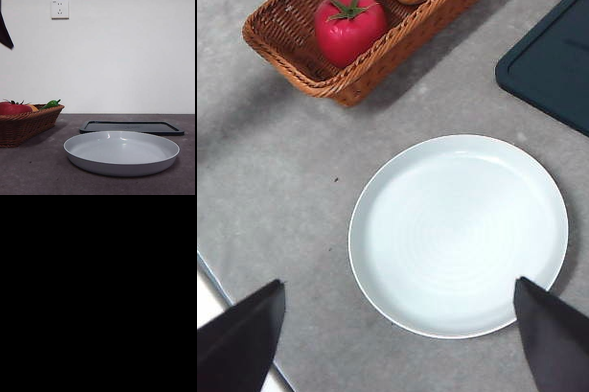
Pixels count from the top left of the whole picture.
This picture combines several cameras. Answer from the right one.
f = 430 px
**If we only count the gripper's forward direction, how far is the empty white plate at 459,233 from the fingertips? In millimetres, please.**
231

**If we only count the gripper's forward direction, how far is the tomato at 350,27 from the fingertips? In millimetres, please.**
395

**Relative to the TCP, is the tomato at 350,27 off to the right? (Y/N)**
N.

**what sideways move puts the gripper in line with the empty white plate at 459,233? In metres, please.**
0.052 right

